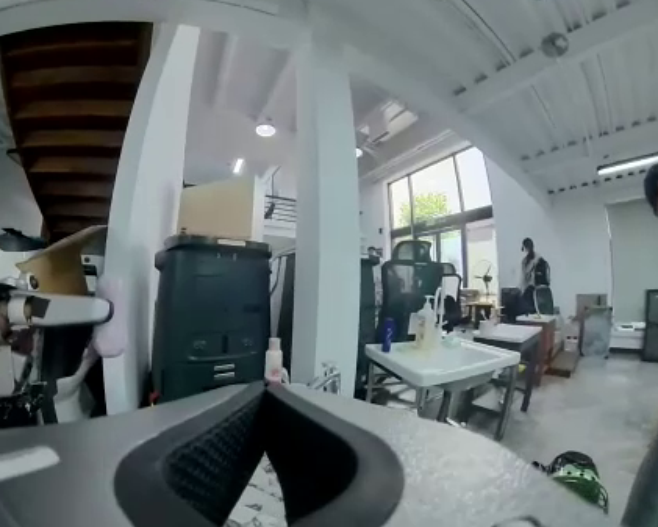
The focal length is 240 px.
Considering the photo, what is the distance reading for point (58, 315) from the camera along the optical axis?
11.8 cm

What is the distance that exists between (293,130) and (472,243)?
546.1 cm

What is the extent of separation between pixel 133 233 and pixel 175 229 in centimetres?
178.6

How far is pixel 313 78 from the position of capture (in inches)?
40.91

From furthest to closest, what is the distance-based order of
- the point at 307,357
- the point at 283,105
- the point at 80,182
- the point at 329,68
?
the point at 283,105
the point at 80,182
the point at 329,68
the point at 307,357

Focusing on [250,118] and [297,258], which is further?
[250,118]

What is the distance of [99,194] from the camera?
148.7cm

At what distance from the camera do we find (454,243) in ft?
19.249

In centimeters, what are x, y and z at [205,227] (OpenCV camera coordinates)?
(-122.7, -38.1, 215.6)

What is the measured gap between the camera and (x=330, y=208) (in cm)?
97.8

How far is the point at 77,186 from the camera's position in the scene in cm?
137.8

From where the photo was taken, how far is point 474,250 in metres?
5.398

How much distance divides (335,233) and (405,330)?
1.057 m

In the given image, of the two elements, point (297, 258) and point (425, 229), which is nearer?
point (297, 258)

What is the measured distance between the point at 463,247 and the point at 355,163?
551.5 centimetres

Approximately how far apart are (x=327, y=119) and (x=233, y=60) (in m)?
4.971

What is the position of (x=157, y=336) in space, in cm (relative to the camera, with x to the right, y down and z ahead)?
(-75.8, 33.6, 84.8)

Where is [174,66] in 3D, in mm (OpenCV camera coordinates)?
(-901, -1315, 1063)

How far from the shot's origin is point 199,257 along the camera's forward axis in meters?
0.902

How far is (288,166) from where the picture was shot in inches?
260.36

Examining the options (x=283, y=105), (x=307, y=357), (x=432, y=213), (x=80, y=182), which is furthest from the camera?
(x=432, y=213)

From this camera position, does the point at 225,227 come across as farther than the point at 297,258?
Yes

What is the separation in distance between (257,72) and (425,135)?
4.214m
